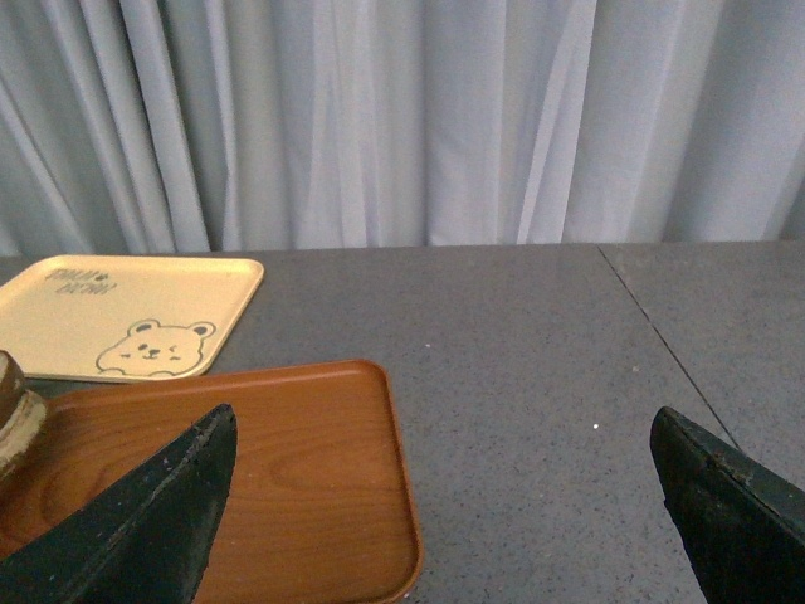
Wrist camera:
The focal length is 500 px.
- Along the approach vector, what's the offset from the TCP to the wooden tray at pixel x=320, y=527, in millimetres? Answer in a sentence.
- The axial distance from the jaws to the wooden tray at pixel x=320, y=527 is 142 mm.
- Which way is the wooden tray at pixel x=320, y=527 from the fingertips, left or right, and how far, in millimetres? Answer in a sentence.
- I need to move sideways to line up with the wooden tray at pixel x=320, y=527, and the move is 65 mm to the left.
